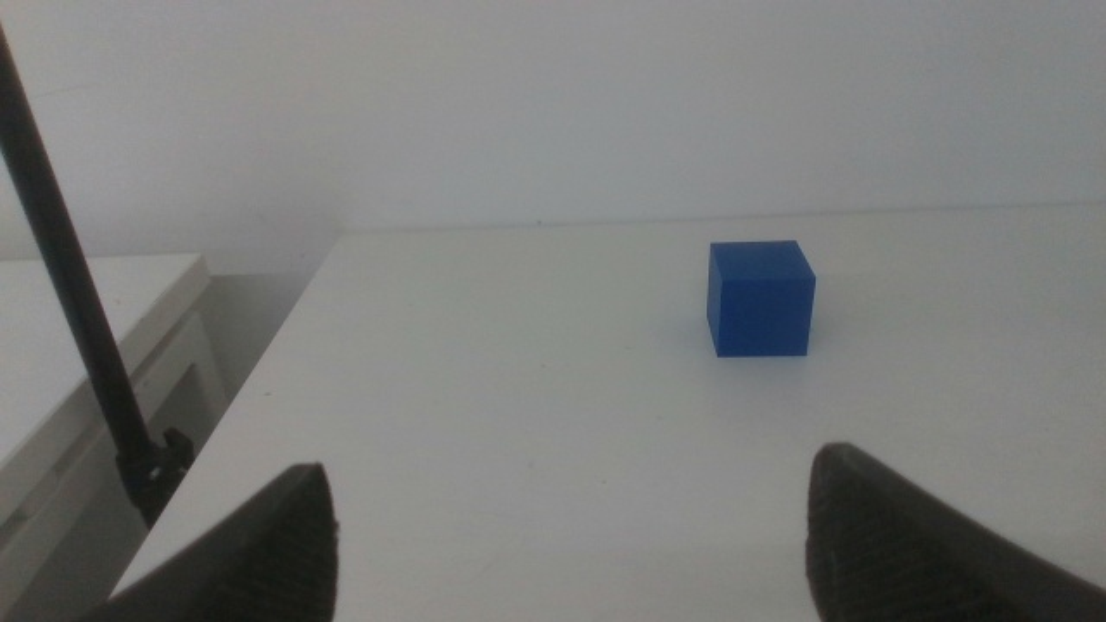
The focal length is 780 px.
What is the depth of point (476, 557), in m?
0.335
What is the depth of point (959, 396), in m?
0.414
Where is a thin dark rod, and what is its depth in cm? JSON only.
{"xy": [78, 296], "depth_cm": 41.9}
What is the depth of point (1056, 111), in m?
0.589
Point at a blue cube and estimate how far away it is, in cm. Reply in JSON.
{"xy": [759, 298], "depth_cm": 44.3}
